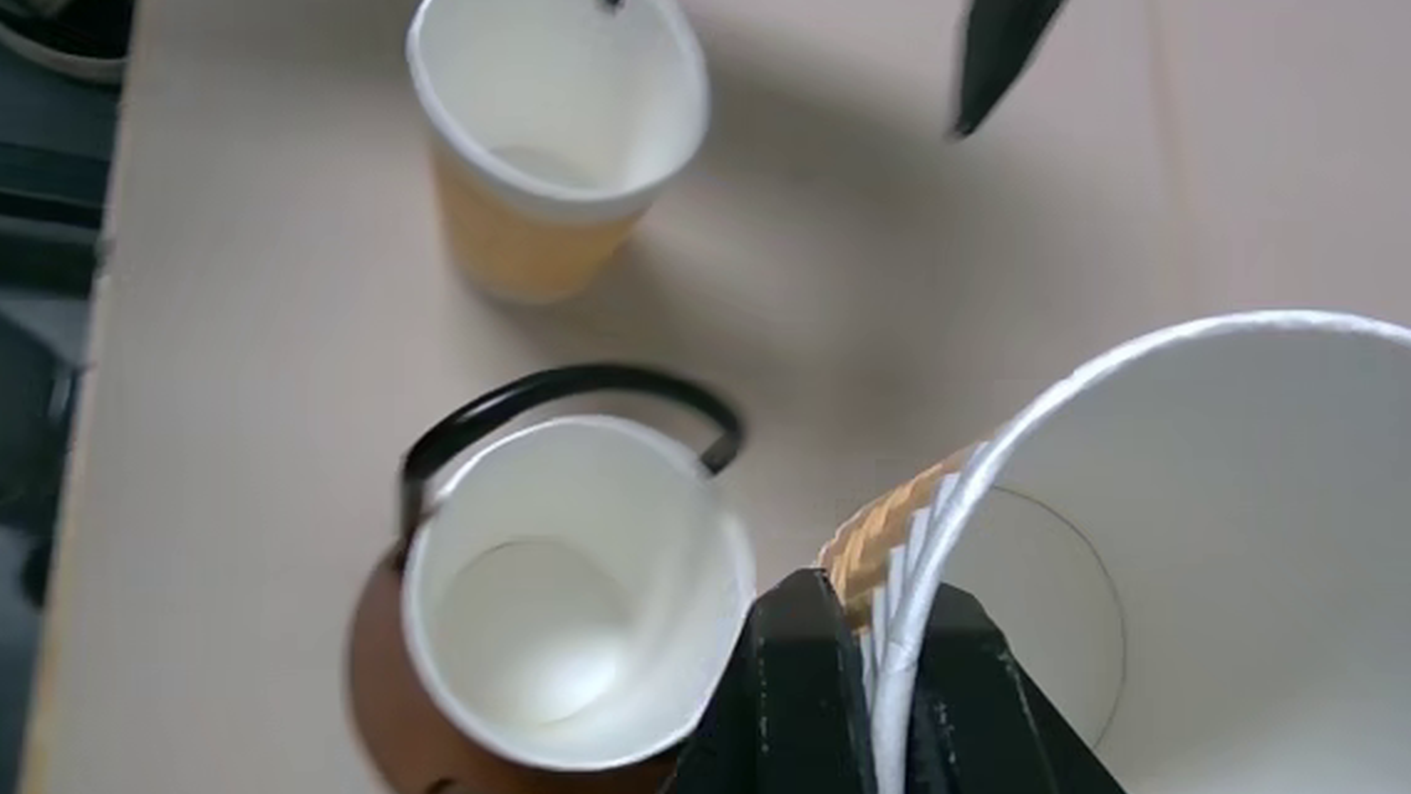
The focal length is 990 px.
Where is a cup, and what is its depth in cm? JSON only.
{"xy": [566, 102], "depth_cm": 29.3}
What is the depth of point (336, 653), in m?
0.273
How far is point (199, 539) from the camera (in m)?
0.267
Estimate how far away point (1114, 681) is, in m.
0.145
